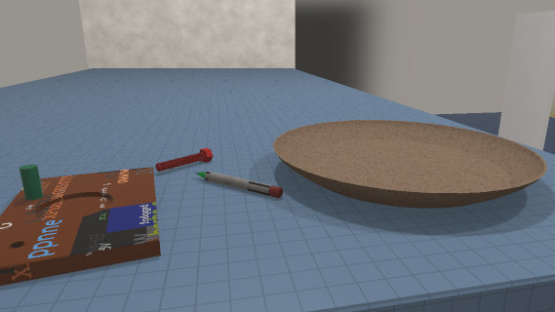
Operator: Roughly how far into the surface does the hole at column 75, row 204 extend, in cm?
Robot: 0.3 cm
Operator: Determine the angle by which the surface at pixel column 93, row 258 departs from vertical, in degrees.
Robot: 0°
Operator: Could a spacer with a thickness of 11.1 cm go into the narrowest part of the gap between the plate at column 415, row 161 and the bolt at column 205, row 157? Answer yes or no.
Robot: no
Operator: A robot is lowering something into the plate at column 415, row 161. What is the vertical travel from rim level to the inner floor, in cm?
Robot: 1.9 cm
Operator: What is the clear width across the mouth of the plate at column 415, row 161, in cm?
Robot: 23.1 cm
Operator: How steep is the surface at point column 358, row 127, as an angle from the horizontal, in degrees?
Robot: 44°
